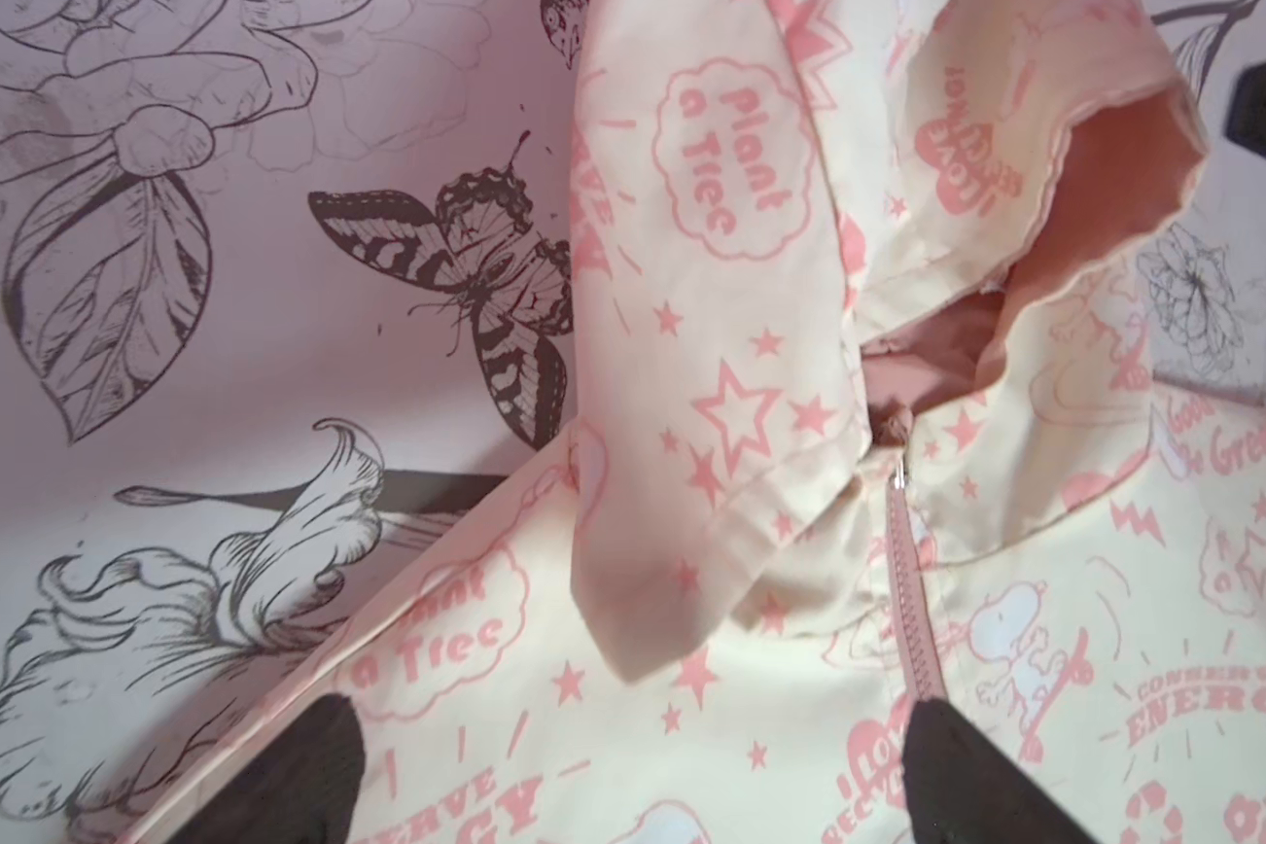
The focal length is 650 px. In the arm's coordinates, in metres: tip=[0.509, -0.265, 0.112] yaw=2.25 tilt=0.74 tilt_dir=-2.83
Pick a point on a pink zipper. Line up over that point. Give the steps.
Pink zipper: at (909, 603)
Where the gripper would land: (547, 640)
Gap right in the picture ≈ 0.119 m
Gap up in the picture ≈ 0.003 m
Picture right, in the arm's axes = (cos(yaw), sin(yaw)) = (cos(2.25), sin(2.25)) = (-0.628, 0.778)
Picture up, in the arm's axes = (-sin(yaw), cos(yaw)) = (-0.778, -0.628)
Move = gap right × picture right + gap up × picture up = 0.119 × (-0.628, 0.778) + 0.003 × (-0.778, -0.628) = (-0.077, 0.091) m
Target = tip + move = (0.509, -0.265) + (-0.077, 0.091) = (0.432, -0.174) m
Length of the move = √((-0.077)² + 0.091²) = 0.119 m
Lined up to begin with (within 0.02 m)? 0.119 ≥ 0.02, so no
